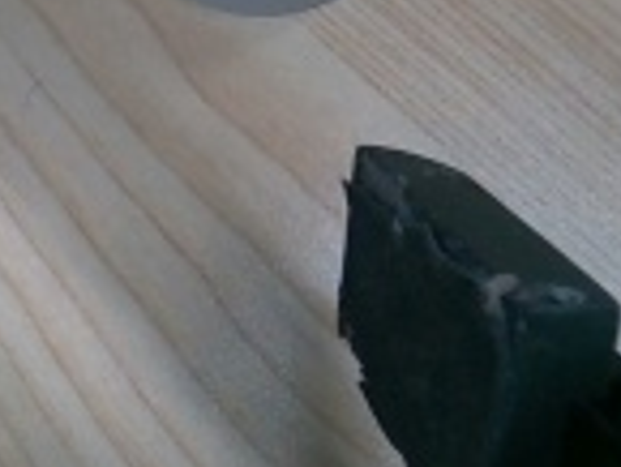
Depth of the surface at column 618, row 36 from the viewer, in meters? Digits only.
0.150

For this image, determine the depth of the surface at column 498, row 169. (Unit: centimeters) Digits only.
14.4

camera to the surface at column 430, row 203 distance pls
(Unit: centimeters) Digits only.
9.1

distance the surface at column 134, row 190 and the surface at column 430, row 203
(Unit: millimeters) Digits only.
62

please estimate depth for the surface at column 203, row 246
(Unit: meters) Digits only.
0.139

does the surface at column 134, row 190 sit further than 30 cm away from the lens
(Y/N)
N

